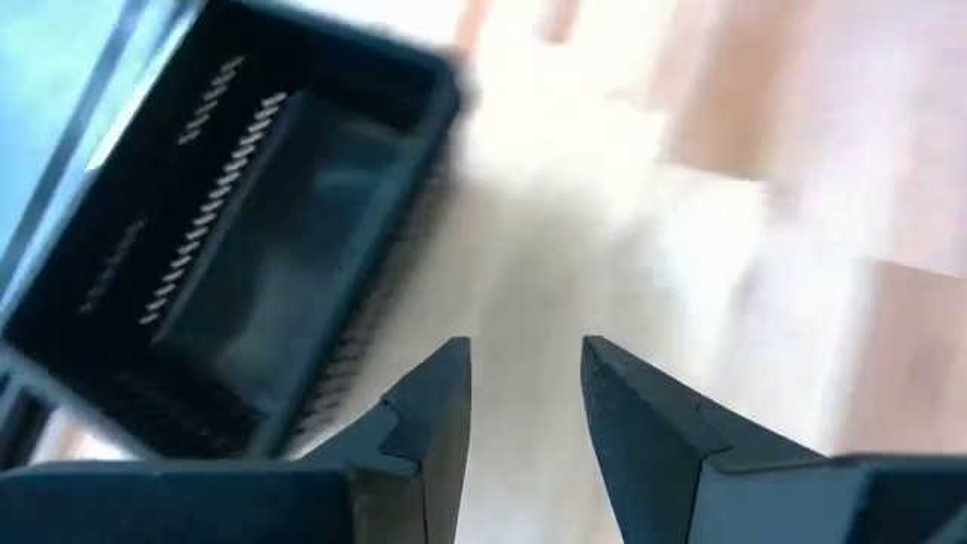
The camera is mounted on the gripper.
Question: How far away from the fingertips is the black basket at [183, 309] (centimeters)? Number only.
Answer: 17.8

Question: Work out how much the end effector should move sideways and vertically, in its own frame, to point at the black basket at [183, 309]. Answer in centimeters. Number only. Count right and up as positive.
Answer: (-14.4, -3.1)

